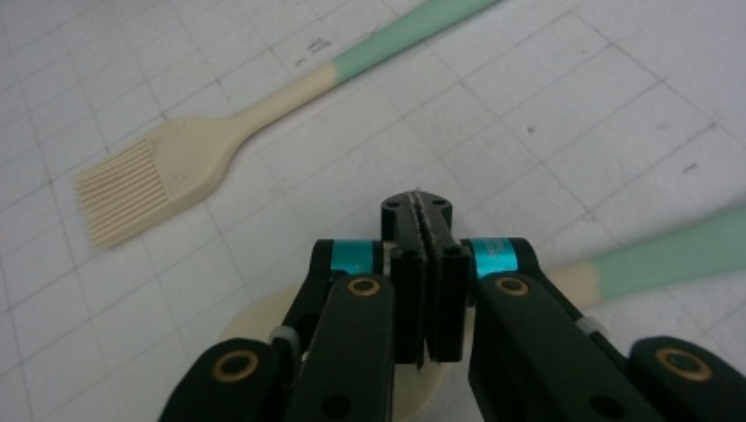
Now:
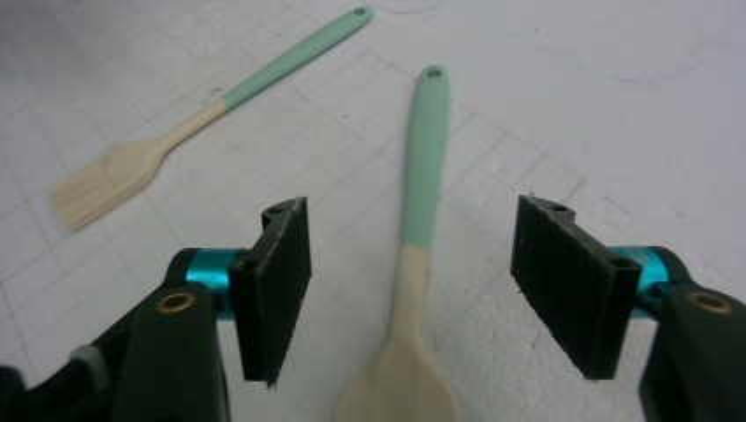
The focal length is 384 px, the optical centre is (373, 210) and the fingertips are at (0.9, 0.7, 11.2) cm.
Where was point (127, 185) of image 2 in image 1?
[183, 193]
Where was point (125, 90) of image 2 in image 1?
[187, 22]
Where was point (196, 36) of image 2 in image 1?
out of view
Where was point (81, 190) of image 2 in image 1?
[119, 188]
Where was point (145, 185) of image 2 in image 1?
[208, 193]
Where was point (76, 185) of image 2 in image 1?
[112, 177]
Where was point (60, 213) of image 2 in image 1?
[89, 220]
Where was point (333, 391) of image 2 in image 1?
out of view
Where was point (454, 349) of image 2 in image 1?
out of view
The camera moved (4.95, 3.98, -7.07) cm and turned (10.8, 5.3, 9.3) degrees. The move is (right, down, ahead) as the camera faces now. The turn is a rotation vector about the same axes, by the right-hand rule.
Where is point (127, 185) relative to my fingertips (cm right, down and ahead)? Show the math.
Same point in image 1: (183, 193)
Lens distortion: small
Without the rotation = (183, 193) rotated by (-10.8, -5.3, -9.3) degrees = (139, 303)
Shift in y = 303 - 185 = 118 px
Pixels from centre = 303 - 210 = 93 px
Depth = (focal length * move down - pixels from centre * move ahead) / shift = (384 * 3.98 - 93 * (-7.07)) / 118 = (1528.32 - (-657.51)) / 118 = 2185.83 / 118 = 18.5 cm
Right of the camera = (x - centre x) * depth / focal length = (127 - 373) * 18.5 / 384 = -11.9 cm
Down from the camera = (y - centre y) * depth / focal length = (185 - 210) * 18.5 / 384 = -1.2 cm
Offset = (right, down, depth) - fingertips = (-11.9, -1.2, 18.5) - (0.9, 0.7, 11.2) = (-12.8, -1.9, 7.3) cm
Would the fingertips close on that exact spot? no
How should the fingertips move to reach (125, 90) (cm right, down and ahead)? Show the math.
Same point in image 1: (187, 22)
Lens distortion: small
Without the rotation = (187, 22) rotated by (-10.8, -5.3, -9.3) degrees = (133, 132)
Shift in y = 132 - 90 = 42 px
Pixels from centre = 132 - 210 = -78 px
Depth = (focal length * move down - pixels from centre * move ahead) / shift = (384 * 3.98 - (-78) * (-7.07)) / 42 = (1528.32 - 551.46) / 42 = 976.86 / 42 = 23.3 cm
Right of the camera ≈ -15.2 cm
Down from the camera ≈ -7.4 cm
Offset = (right, down, depth) - fingertips = (-15.2, -7.4, 23.3) - (0.9, 0.7, 11.2) = (-16.1, -8.1, 12.1) cm
Would the fingertips close on that exact spot? no
